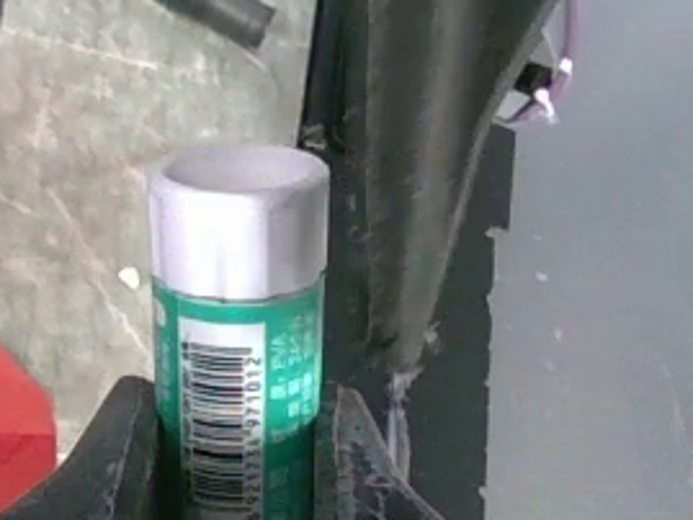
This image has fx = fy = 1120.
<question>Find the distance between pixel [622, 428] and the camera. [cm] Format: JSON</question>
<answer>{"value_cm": 60.4}</answer>
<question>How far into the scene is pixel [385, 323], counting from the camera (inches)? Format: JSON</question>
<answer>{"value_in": 4.2}</answer>
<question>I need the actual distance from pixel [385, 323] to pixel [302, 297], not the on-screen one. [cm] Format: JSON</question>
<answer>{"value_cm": 1.5}</answer>
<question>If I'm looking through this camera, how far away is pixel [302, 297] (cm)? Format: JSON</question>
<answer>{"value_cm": 12.0}</answer>
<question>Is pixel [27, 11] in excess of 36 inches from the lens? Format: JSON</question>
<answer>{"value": false}</answer>
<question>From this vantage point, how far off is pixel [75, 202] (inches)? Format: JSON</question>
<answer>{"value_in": 20.6}</answer>
